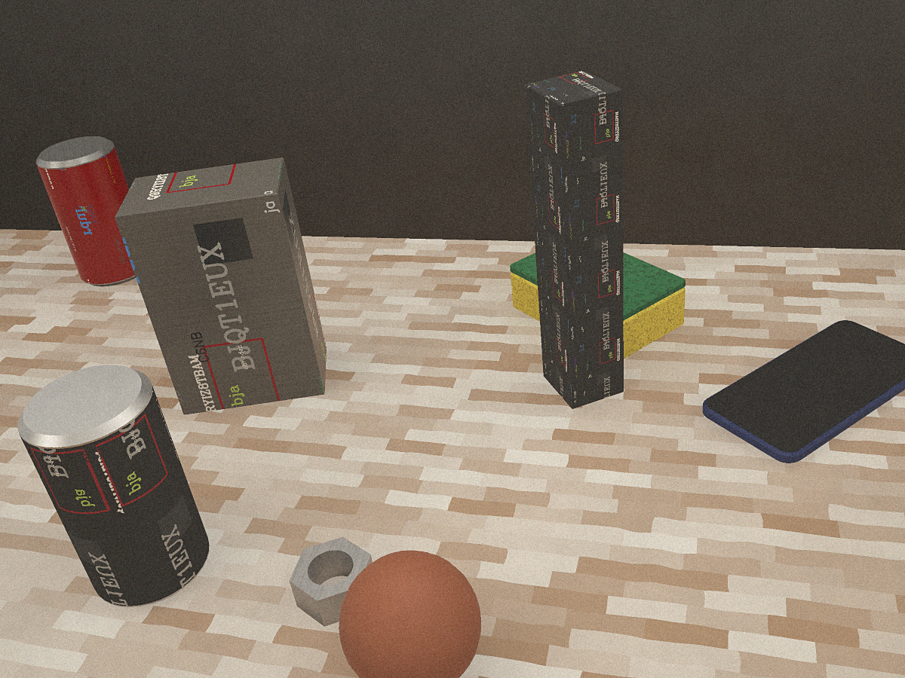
> Please report the distance between the lens and the nut located at column 323, row 569. A rough figure will do.
About 484 mm from the camera.
> hey which is further back, the ball located at column 409, row 618 or the phone located at column 811, row 391
It would be the phone.
> The box located at column 578, row 232 or the point at column 3, row 181, farther from camera?
It's the point at column 3, row 181.
> What depth does the camera see the point at column 786, row 352 at? A rough figure will do.
The depth is 605 mm.
